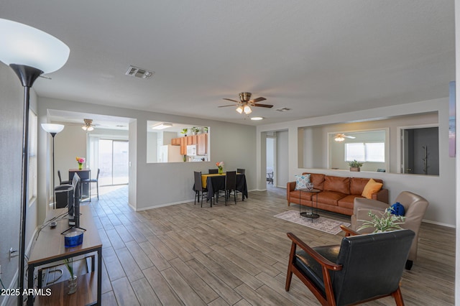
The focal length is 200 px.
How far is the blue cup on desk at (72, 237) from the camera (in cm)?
163.1
